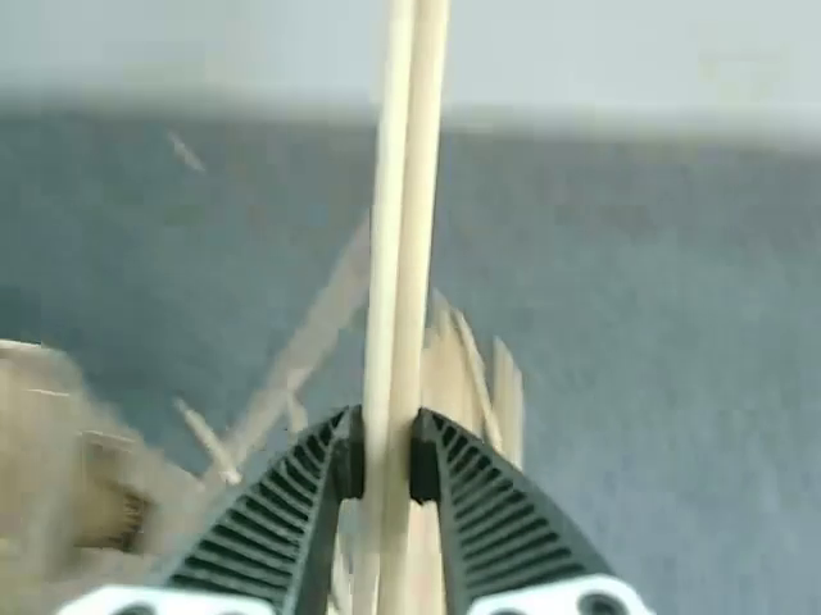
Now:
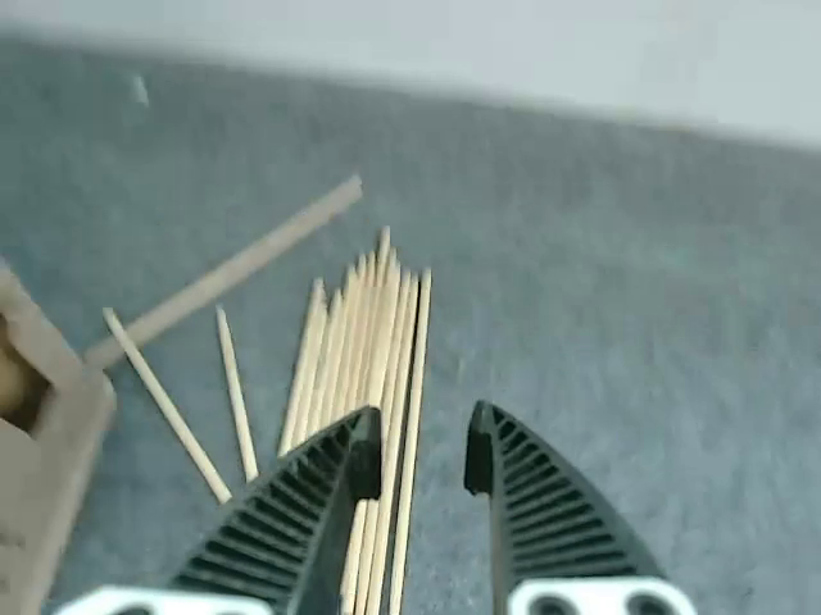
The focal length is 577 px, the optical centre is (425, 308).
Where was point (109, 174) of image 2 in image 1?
[159, 244]
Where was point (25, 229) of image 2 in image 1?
[80, 310]
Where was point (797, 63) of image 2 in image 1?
out of view
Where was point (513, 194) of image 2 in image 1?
[570, 231]
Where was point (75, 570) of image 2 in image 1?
out of view
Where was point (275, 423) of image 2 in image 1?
hidden
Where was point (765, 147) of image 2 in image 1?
out of view
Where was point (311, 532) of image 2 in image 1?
on the gripper
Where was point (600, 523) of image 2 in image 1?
on the gripper
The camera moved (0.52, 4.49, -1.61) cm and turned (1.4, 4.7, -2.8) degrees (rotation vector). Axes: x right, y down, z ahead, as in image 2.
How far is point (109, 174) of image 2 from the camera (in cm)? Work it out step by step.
Match in image 1: (159, 244)
Lens distortion: small
With the camera's turn undone = (159, 244) rotated by (-1.4, -4.7, 2.8) degrees = (103, 241)
Parallax in y = 241 - 174 = 67 px
Pixels from centre = 241 - 308 = -67 px
Depth = (focal length × move down - pixels from centre × move ahead) / parallax = (577 × 4.49 - (-67) × (-1.61)) / 67 = (2590.73 - 107.87) / 67 = 2482.86 / 67 = 37.1 cm
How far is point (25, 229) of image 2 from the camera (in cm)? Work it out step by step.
Match in image 1: (80, 310)
Lens distortion: small
With the camera's turn undone = (80, 310) rotated by (-1.4, -4.7, 2.8) degrees = (12, 306)
Parallax in y = 306 - 229 = 77 px
Pixels from centre = 306 - 308 = -2 px
Depth = (focal length × move down - pixels from centre × move ahead) / parallax = (577 × 4.49 - (-2) × (-1.61)) / 77 = (2590.73 - 3.22) / 77 = 2587.51 / 77 = 33.6 cm
